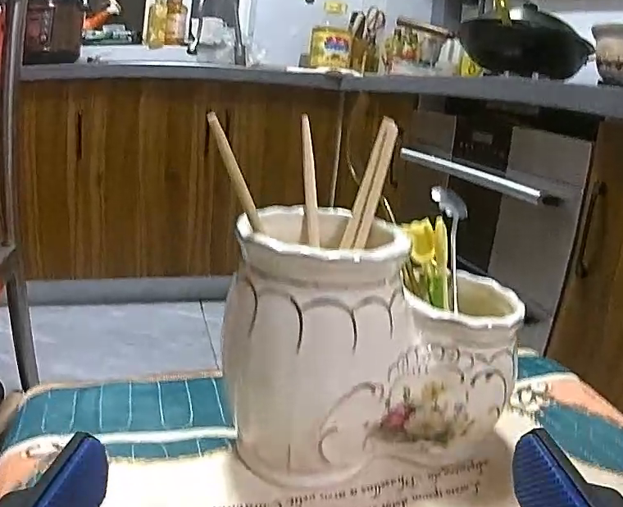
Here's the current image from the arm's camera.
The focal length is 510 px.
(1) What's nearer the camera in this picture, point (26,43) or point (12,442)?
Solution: point (12,442)
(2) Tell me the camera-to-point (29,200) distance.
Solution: roughly 1.404 metres
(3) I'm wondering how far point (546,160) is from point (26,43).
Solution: roughly 1.496 metres
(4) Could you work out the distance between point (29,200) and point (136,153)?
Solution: roughly 0.374 metres
